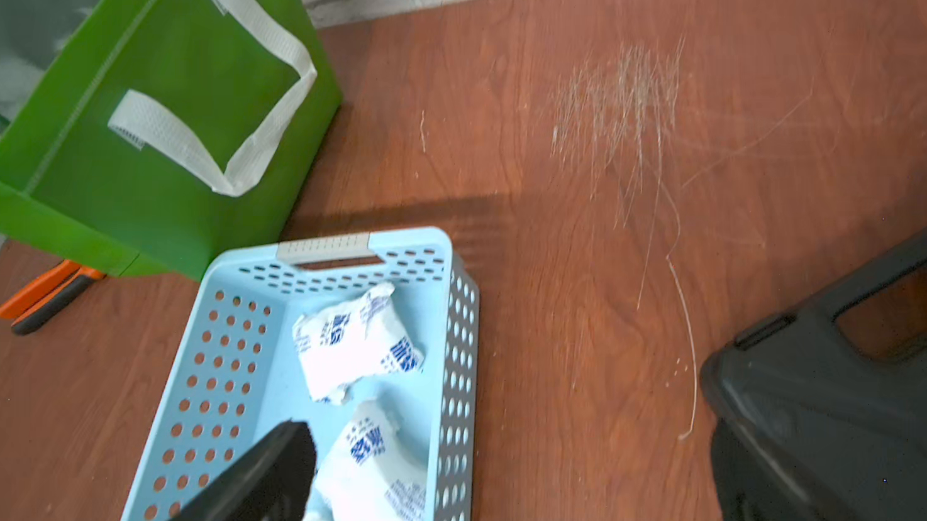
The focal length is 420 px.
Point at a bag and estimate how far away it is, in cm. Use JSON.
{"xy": [192, 65], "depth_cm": 30.6}
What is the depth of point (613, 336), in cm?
30.3
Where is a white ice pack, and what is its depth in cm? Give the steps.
Location: (352, 340)
Opposite edges: (301, 368), (403, 325)
Apparent size = sqrt((403 - 301)^2 + (368 - 325)^2) = 111 px
True size: about 8.8 cm
Depth = focal length * true size / apparent size = 420 * 8.8 / 111 = 33.3 cm
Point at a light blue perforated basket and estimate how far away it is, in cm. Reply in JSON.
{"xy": [234, 388], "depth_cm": 34.0}
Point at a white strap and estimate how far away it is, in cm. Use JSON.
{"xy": [142, 120], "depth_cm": 27.3}
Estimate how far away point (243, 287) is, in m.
0.358
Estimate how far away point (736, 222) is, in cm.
31.5
